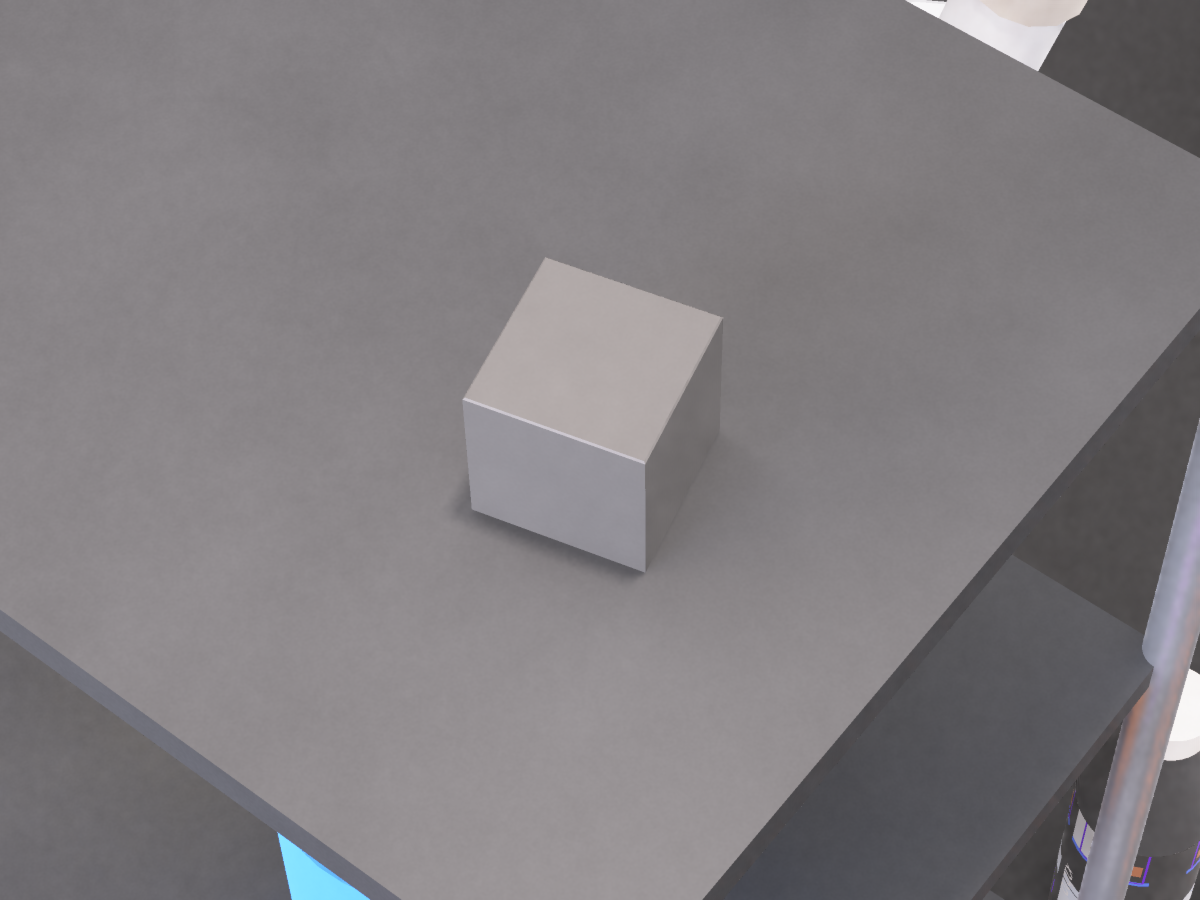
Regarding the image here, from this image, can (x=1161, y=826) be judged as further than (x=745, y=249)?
Yes

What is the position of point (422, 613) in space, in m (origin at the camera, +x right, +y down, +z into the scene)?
(-0.034, 0.031, 0.576)

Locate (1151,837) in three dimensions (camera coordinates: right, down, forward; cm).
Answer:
(19.0, 13.4, 103.7)

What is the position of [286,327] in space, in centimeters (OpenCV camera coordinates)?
(-6.4, -2.5, 61.6)

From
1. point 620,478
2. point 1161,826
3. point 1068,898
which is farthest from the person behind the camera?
point 1068,898

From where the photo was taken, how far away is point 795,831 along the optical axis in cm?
74.8

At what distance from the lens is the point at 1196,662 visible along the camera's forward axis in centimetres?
120.2

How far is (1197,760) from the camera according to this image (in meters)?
1.022

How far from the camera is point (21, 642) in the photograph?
58.3 centimetres

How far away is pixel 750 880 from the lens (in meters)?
0.740

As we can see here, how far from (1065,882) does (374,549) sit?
0.576 m

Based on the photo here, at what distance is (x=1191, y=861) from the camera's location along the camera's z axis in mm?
1062

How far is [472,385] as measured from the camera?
0.561 meters

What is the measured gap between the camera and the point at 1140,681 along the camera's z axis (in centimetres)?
77.1

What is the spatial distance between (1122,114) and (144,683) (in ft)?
2.915

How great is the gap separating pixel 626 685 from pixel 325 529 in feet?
0.226

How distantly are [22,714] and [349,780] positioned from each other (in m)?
0.239

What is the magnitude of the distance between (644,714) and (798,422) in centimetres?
7.4

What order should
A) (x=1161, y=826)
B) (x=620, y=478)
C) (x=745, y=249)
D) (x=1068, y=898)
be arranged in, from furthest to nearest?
(x=1068, y=898), (x=1161, y=826), (x=745, y=249), (x=620, y=478)

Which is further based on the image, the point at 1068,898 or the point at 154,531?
the point at 1068,898

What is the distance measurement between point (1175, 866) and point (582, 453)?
1.841 ft

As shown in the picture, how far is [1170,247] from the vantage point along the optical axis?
625 mm
